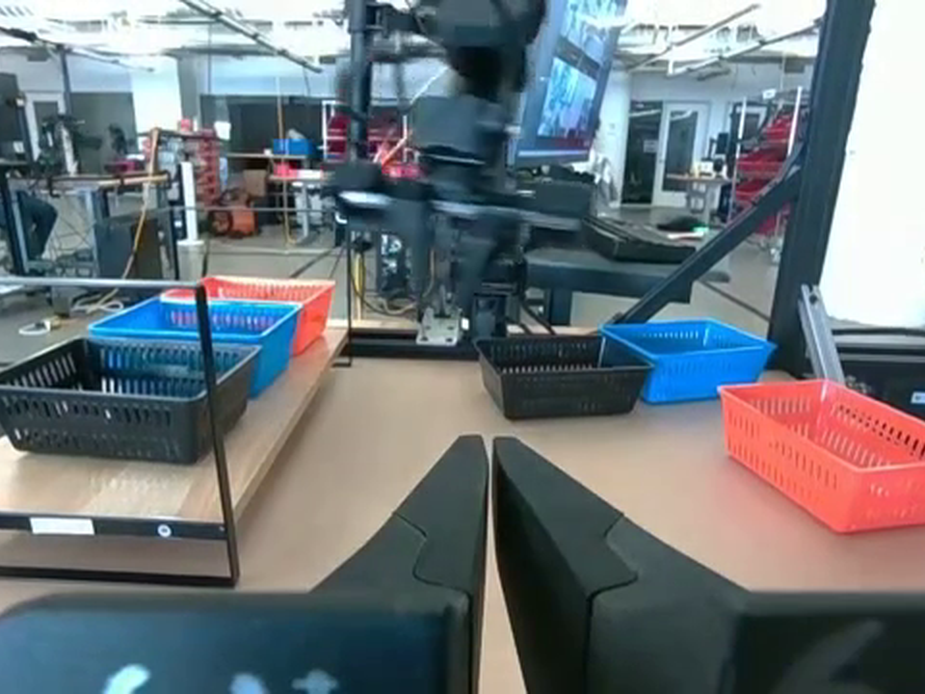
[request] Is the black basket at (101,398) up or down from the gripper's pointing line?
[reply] Down
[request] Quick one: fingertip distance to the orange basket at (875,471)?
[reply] Around 441mm
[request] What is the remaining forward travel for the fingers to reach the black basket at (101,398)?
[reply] Around 272mm
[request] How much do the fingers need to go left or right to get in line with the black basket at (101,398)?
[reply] Left: 228mm
